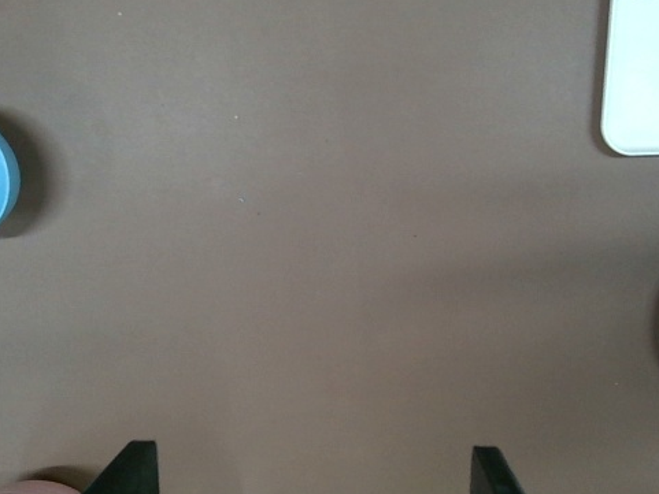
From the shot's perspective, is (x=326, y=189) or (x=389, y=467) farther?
(x=389, y=467)

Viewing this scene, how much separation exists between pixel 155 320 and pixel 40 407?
179 millimetres

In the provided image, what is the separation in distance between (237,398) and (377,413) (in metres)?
0.165

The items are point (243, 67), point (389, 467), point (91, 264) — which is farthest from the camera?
point (389, 467)

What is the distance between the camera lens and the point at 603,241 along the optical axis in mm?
573

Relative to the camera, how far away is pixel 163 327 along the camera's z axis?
601 mm

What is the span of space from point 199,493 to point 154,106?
454 millimetres

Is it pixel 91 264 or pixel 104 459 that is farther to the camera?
pixel 104 459

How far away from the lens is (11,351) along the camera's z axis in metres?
0.610

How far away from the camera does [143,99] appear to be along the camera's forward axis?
1.825 feet

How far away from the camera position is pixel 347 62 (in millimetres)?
546

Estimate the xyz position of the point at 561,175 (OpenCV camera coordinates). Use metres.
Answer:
(0.247, -0.076, 0.561)

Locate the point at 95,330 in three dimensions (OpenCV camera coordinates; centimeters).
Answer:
(-26.4, 9.5, 60.3)

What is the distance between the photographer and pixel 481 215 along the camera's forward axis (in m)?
0.571

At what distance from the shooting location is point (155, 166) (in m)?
0.568

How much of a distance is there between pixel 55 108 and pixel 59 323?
0.766 feet

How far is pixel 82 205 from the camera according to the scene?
578 mm

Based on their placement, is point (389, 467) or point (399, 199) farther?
point (389, 467)

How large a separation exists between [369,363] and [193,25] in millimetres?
402

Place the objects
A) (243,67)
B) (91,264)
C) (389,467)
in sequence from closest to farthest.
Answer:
(243,67) < (91,264) < (389,467)

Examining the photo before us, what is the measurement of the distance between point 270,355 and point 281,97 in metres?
0.281

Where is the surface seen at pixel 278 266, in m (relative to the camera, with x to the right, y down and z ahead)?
(-0.055, 0.022, 0.585)

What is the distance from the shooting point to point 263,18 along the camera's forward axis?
1.771ft
